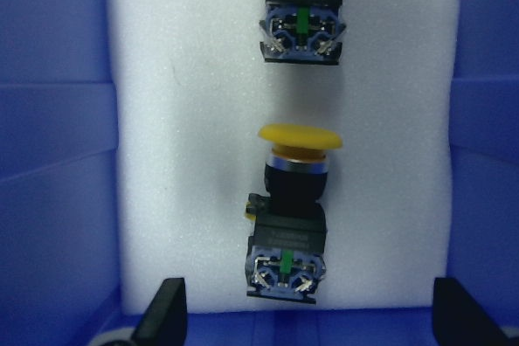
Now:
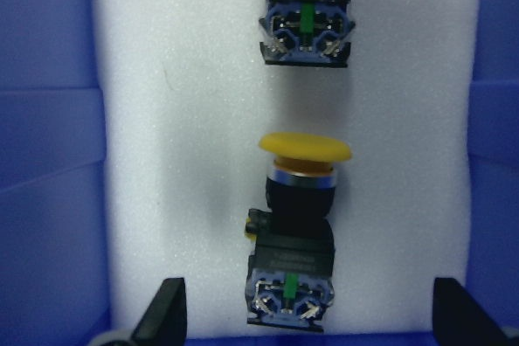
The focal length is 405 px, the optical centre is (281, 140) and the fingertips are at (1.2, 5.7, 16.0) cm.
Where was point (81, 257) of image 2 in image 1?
[94, 237]
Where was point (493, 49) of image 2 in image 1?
[472, 49]
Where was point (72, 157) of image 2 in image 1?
[85, 146]
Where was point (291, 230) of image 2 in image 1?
[287, 211]
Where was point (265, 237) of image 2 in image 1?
[263, 217]
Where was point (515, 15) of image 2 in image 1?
[491, 18]
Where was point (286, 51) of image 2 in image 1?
[283, 50]
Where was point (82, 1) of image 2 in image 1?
[97, 3]
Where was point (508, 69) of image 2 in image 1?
[485, 67]
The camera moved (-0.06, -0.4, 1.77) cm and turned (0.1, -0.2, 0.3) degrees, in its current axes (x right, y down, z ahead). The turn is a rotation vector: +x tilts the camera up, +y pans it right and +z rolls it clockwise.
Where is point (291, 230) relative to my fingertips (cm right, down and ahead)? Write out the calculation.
Same point in image 1: (287, 211)
Lens distortion: small
Corrected for the turn = (287, 211) rotated by (-0.1, 0.2, -0.3) degrees = (289, 212)
Shift in y = 212 - 230 = -18 px
Pixels from centre = 212 - 140 = 72 px
Depth = (focal length * move down - pixels from centre * move ahead) / shift = (405 * (-0.4) - 72 * 1.77) / (-18) = (-162 - 127.44) / (-18) = -289.44 / (-18) = 16.1 cm
Right of the camera = (x - centre x) * depth / focal length = (291 - 281) * 16.1 / 405 = 0.4 cm
Down from the camera = (y - centre y) * depth / focal length = (230 - 140) * 16.1 / 405 = 3.6 cm
From the fingertips = (right, down, depth) - fingertips = (0.4, 3.6, 16.1) - (1.2, 5.7, 16.0) = (-0.8, -2.1, 0.1) cm
If I closed now, would that point be between the fingertips? no
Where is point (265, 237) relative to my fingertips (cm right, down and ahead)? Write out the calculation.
Same point in image 1: (263, 217)
Lens distortion: small
Corrected for the turn = (263, 217) rotated by (-0.1, 0.2, -0.3) degrees = (265, 218)
Shift in y = 218 - 237 = -19 px
Pixels from centre = 218 - 140 = 78 px
Depth = (focal length * move down - pixels from centre * move ahead) / shift = (405 * (-0.4) - 78 * 1.77) / (-19) = (-162 - 138.06) / (-19) = -300.06 / (-19) = 15.8 cm
Right of the camera = (x - centre x) * depth / focal length = (265 - 281) * 15.8 / 405 = -0.6 cm
Down from the camera = (y - centre y) * depth / focal length = (237 - 140) * 15.8 / 405 = 3.8 cm
From the fingertips = (right, down, depth) - fingertips = (-0.6, 3.8, 15.8) - (1.2, 5.7, 16.0) = (-1.8, -1.9, -0.2) cm
If I closed now, would that point be between the fingertips? no
